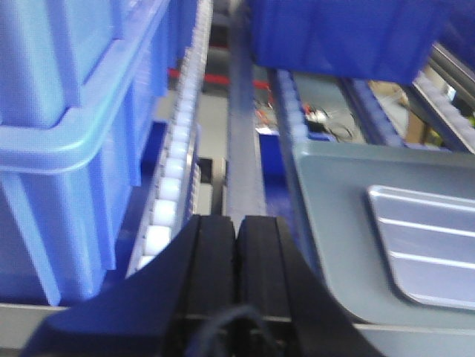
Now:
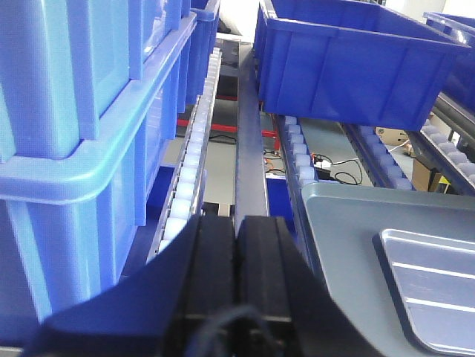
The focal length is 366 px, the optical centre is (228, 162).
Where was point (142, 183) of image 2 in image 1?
[134, 142]
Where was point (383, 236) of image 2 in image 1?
[372, 193]
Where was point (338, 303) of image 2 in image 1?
[326, 257]
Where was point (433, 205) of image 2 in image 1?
[423, 161]
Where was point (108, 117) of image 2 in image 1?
[93, 82]
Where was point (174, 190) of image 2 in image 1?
[166, 149]
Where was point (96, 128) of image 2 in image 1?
[81, 95]
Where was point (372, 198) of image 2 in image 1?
[363, 155]
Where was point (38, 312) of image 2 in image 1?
[39, 271]
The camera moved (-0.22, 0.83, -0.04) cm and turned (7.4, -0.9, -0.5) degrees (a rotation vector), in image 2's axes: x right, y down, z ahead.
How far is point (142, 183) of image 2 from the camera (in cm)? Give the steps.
Same point in image 1: (134, 142)
Lens distortion: small
Corrected for the turn = (134, 142) rotated by (-7.4, 0.9, 0.5) degrees = (140, 189)
Parallax in y = 189 - 183 = 6 px, too small to triangulate
Depth by eye: about 37.6 cm
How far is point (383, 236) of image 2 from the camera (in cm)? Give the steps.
Same point in image 1: (372, 193)
Lens distortion: small
Corrected for the turn = (372, 193) rotated by (-7.4, 0.9, 0.5) degrees = (381, 243)
Parallax in y = 243 - 236 = 7 px, too small to triangulate
Depth by eye: about 40.6 cm
